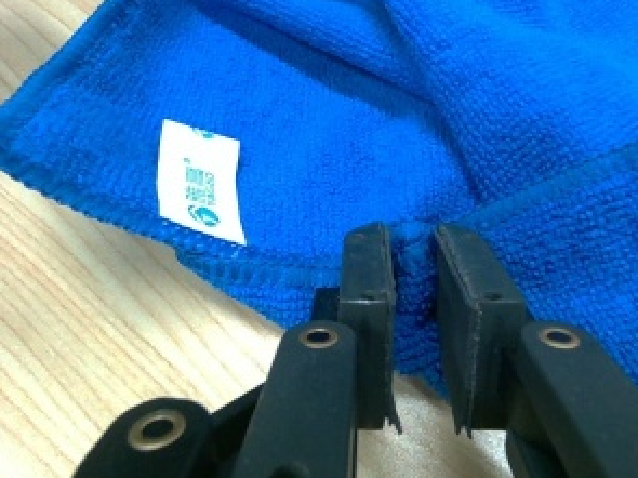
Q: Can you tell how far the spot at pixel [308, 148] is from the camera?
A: 12.3 centimetres
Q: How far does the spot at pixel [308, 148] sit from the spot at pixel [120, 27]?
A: 6.3 centimetres
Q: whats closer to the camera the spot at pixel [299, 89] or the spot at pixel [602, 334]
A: the spot at pixel [602, 334]
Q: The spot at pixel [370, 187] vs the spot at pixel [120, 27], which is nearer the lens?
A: the spot at pixel [370, 187]
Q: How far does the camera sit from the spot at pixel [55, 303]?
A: 12.6 centimetres
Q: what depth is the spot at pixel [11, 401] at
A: 11.5 centimetres
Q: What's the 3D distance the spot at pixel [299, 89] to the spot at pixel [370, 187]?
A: 5.0 centimetres
